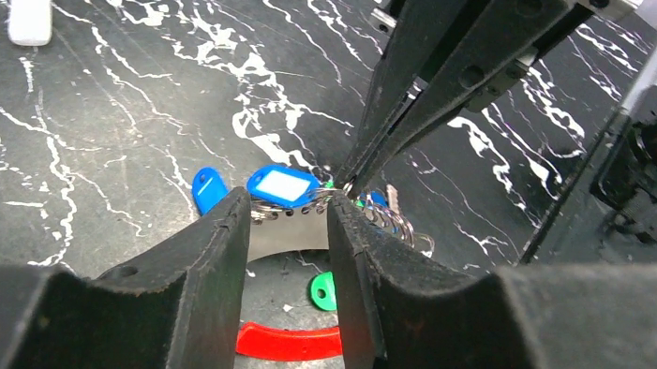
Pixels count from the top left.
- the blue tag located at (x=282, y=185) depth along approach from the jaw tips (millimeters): 38
